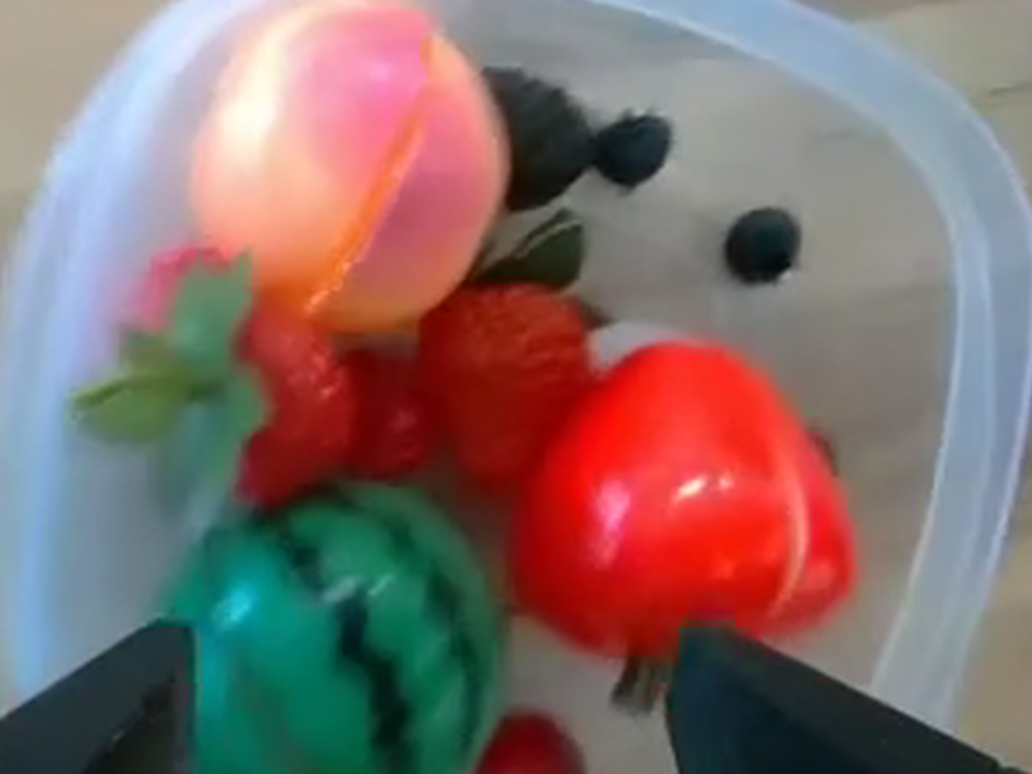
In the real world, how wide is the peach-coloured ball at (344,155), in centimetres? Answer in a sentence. In reality, the peach-coloured ball at (344,155) is 4.9 centimetres wide.
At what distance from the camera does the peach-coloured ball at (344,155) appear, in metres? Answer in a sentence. Looking through the camera, the peach-coloured ball at (344,155) is about 0.173 metres away.
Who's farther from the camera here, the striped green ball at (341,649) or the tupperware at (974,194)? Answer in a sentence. Of the striped green ball at (341,649) and the tupperware at (974,194), the one sitting further away is the tupperware.
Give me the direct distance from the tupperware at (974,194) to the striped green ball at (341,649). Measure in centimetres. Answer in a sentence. The distance from the tupperware at (974,194) to the striped green ball at (341,649) is 17.8 centimetres.
